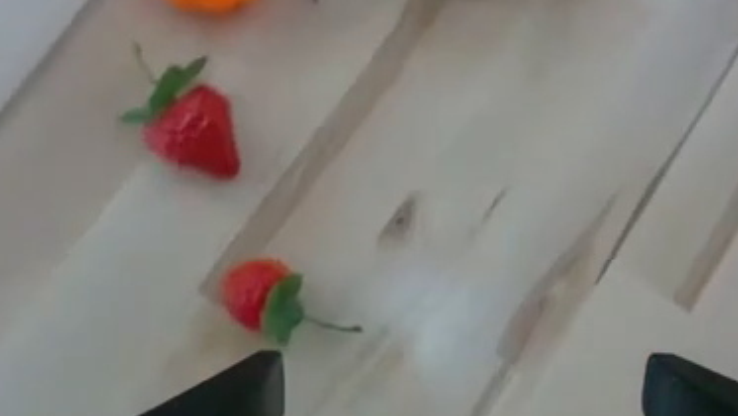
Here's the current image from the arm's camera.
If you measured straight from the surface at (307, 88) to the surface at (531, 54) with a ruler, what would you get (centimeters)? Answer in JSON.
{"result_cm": 9.7}
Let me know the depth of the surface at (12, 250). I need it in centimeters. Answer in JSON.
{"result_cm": 23.6}
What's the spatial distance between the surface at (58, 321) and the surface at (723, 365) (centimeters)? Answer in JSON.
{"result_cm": 27.3}
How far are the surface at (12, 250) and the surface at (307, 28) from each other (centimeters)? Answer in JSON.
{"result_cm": 13.8}
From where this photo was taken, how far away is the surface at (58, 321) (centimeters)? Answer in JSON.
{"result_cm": 23.4}
